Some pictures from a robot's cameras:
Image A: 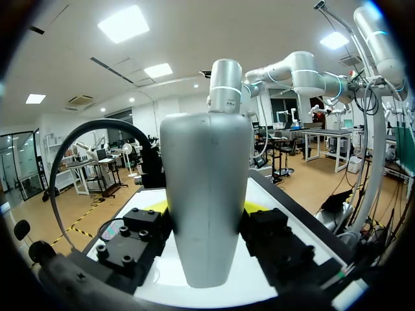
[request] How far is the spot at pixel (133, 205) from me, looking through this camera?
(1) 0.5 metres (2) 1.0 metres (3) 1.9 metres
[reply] (1)
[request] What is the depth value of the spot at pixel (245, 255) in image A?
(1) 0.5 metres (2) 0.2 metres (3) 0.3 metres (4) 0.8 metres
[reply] (2)
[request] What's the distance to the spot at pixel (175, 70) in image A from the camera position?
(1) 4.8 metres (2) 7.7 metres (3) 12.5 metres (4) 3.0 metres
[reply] (4)
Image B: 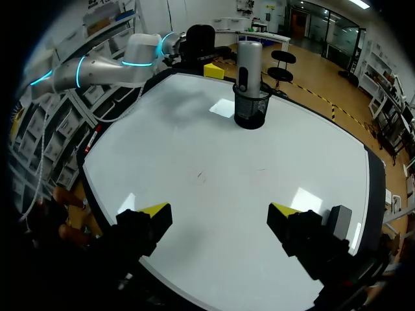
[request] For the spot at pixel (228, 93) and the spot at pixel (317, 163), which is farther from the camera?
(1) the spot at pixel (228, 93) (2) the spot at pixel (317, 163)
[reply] (1)
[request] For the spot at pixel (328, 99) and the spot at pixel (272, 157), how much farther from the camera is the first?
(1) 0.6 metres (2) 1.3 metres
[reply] (2)
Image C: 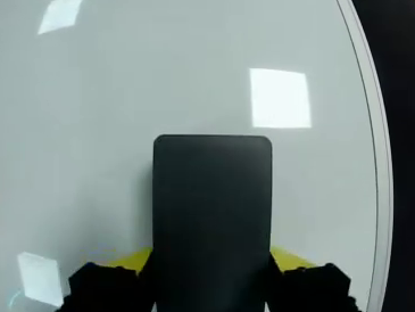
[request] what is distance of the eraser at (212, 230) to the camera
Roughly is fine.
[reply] 0.1 metres
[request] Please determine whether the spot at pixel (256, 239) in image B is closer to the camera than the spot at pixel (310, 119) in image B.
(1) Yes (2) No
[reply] (1)
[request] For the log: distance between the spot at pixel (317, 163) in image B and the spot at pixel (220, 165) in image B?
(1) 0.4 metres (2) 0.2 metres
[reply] (2)
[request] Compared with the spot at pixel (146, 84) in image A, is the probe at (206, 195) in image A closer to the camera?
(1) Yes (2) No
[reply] (1)
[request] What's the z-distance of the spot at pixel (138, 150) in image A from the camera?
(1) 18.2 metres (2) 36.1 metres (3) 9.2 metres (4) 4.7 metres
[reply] (4)
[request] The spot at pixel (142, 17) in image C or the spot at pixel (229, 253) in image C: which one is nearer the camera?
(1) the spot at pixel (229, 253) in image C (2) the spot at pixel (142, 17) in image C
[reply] (1)
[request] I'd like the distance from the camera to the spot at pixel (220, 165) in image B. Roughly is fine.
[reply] 0.3 metres
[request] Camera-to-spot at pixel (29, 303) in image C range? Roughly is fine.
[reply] 0.1 metres
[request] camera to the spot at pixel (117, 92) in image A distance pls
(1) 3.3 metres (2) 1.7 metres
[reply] (1)
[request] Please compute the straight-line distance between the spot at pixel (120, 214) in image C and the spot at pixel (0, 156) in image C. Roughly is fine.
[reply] 0.1 metres
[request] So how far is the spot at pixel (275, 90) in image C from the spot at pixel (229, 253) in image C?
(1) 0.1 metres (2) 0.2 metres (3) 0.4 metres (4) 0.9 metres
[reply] (1)
